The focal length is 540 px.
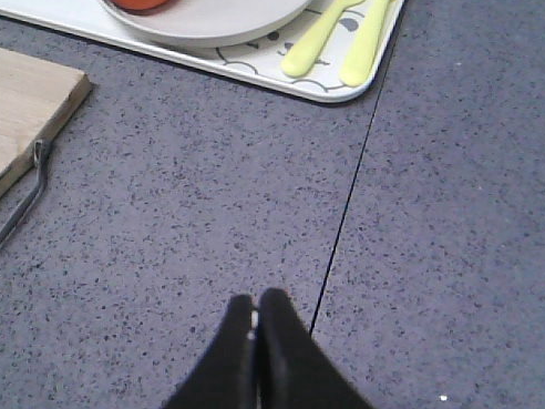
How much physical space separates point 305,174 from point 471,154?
0.376ft

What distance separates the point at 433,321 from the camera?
310 mm

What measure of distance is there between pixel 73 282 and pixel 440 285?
0.703 ft

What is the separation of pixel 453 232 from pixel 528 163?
8.0 cm

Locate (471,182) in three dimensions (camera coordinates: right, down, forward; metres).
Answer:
(0.130, -0.015, 0.363)

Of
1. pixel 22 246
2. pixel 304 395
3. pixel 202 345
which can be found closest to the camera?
pixel 304 395

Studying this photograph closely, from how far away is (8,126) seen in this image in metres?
0.37

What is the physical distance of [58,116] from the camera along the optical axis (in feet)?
1.23

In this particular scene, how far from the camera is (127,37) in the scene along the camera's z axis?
43.4 centimetres

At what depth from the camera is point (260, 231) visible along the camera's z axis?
1.118ft

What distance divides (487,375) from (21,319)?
0.26 meters

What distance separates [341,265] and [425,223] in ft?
0.20

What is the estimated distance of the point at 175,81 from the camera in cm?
41.4

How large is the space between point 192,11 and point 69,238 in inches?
8.88

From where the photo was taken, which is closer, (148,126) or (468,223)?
(468,223)

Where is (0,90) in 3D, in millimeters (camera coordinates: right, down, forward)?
(-194, -82, 384)

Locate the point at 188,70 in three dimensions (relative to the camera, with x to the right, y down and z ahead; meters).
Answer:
(-0.065, -0.105, 0.420)

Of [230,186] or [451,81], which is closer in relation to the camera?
[230,186]

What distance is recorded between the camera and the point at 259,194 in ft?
1.17

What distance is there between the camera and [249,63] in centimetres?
41.9

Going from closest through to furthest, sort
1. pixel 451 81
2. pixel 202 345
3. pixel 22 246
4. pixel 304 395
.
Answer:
pixel 304 395
pixel 202 345
pixel 22 246
pixel 451 81

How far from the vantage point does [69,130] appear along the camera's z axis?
15.17 inches

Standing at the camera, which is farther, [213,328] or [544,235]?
[544,235]
